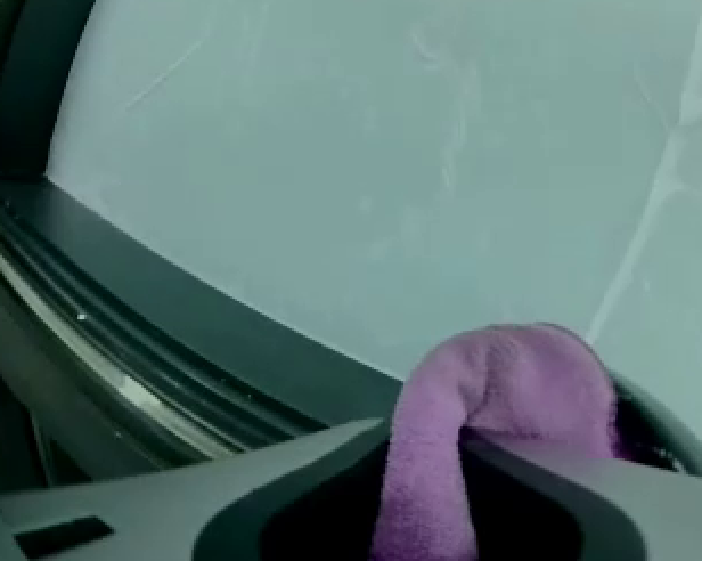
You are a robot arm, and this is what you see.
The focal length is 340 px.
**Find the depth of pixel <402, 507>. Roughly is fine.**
3 in

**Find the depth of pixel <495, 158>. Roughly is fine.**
5 in

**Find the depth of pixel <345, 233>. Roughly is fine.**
7 in

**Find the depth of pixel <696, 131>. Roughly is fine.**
4 in

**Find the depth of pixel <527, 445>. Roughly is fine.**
3 in

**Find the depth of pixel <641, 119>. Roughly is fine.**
4 in

